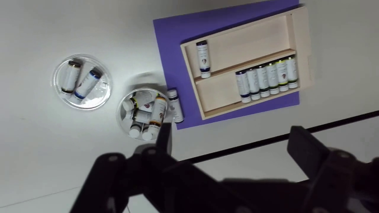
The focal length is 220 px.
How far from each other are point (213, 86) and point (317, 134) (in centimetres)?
34.0

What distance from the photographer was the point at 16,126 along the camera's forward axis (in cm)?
48.5

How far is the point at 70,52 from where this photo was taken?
0.452 m

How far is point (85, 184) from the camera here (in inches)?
3.52

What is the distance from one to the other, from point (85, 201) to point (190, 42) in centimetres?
41.2

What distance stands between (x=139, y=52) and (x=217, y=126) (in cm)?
26.4

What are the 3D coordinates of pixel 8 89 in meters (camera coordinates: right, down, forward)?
(-0.384, -0.037, 0.459)

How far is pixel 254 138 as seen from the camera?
1.915ft

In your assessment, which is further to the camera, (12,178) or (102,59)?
(12,178)

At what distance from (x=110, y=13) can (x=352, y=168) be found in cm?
46.8

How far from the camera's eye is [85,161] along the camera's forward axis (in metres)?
0.535

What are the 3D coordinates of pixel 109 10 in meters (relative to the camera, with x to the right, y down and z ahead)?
(-0.164, -0.196, 0.438)

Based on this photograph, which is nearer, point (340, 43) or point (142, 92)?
point (142, 92)

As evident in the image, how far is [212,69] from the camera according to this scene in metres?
0.504

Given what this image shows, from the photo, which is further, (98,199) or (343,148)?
(343,148)

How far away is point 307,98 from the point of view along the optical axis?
569 millimetres

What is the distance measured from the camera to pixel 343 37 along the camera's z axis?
1.739 ft
